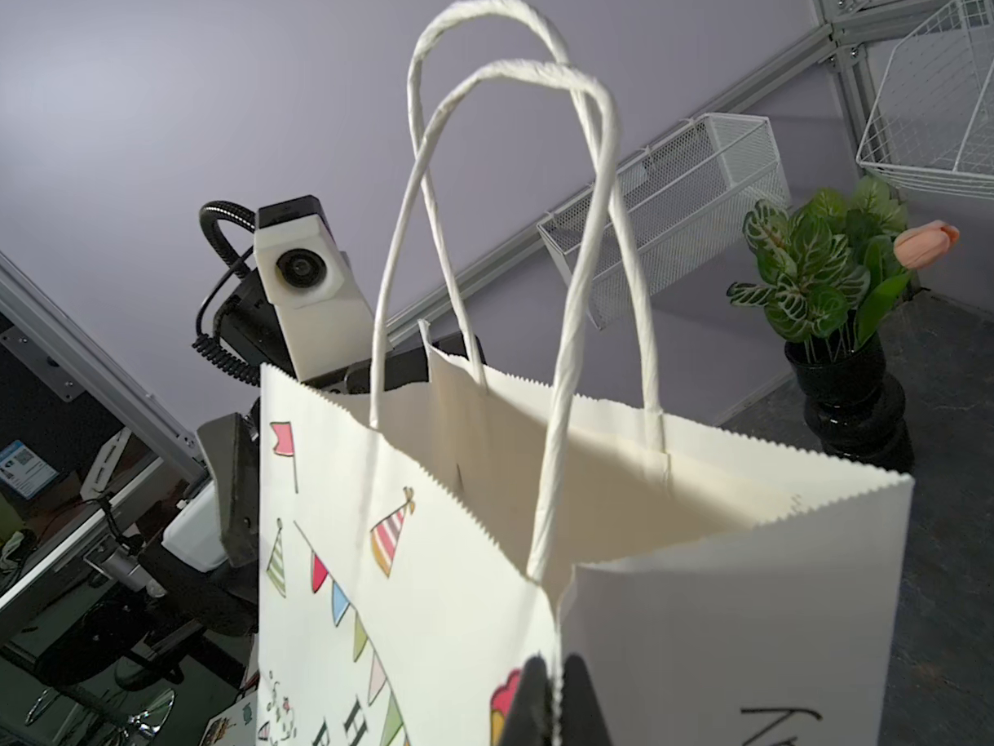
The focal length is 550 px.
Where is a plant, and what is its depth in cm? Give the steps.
Position in the image: (833, 277)
Opposite edges: (757, 204), (892, 306)
Span in the image = sqrt((892 - 757)**2 + (306 - 204)**2) = 169 px
True span ~ 15.6 cm
Depth = focal length * true span / span in the image = 550 * 15.6 / 169 = 50.8 cm
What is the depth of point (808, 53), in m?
0.703
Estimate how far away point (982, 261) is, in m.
0.702
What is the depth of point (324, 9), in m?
0.607
